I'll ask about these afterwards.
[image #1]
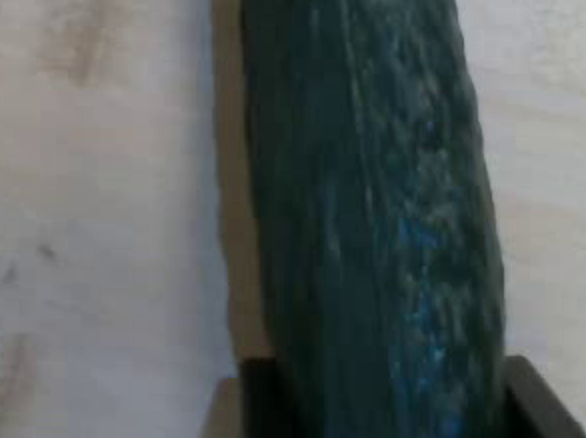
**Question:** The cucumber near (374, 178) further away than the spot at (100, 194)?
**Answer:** no

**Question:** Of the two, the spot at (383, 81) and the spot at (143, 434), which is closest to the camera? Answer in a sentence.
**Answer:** The spot at (383, 81) is in front.

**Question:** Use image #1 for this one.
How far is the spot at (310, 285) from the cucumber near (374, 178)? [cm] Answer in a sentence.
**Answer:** The distance is about 1.6 cm.

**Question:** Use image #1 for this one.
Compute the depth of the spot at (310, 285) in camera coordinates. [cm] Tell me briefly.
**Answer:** 16.1 cm.

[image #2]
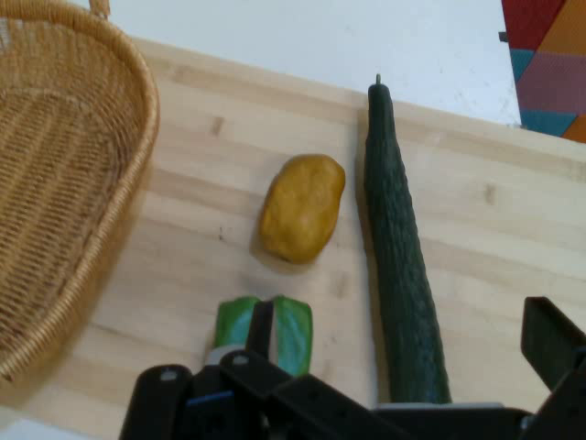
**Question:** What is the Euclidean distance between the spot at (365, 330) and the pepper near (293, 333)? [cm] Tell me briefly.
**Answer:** Best guess: 8.3 cm.

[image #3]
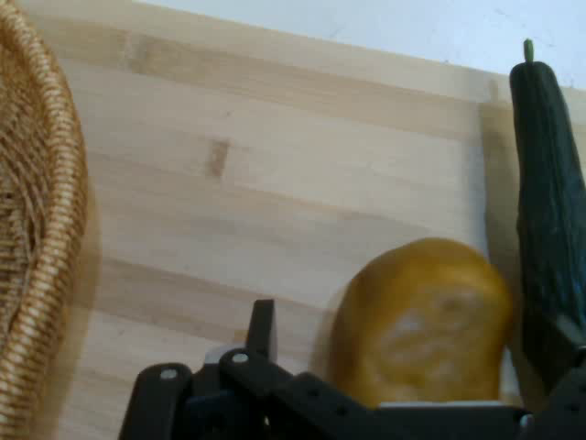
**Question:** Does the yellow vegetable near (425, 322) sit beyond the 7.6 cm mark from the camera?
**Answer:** yes

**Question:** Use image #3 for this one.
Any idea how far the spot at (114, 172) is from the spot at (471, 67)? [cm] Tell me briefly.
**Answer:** roughly 18.6 cm

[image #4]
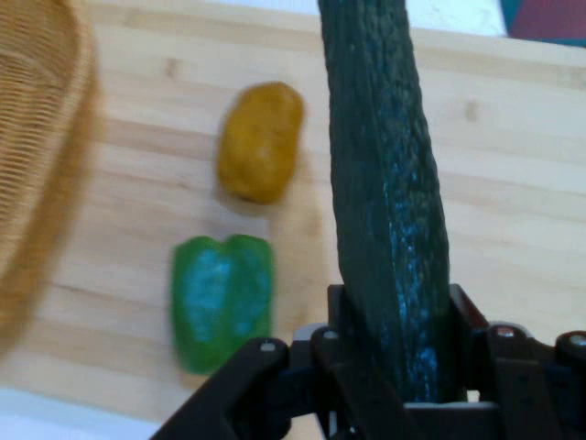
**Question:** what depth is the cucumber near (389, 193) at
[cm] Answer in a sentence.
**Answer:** I'd estimate 15.7 cm.

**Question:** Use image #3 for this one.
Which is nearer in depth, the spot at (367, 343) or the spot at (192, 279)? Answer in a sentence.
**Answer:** The spot at (367, 343) sits closer.

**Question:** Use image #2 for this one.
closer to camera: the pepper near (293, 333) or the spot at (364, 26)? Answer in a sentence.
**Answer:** The pepper near (293, 333) is closer to the camera.

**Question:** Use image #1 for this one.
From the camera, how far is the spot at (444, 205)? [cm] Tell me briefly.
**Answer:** Around 16.2 cm.

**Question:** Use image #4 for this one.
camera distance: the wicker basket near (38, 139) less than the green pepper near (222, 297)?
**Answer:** no

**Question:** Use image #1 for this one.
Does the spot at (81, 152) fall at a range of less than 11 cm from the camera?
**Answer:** no

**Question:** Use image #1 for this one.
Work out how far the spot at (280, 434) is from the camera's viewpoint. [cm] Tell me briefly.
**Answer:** Roughly 14.8 cm from the viewpoint.

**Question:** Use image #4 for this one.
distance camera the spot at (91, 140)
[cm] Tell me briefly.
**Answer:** 44.2 cm, roughly.

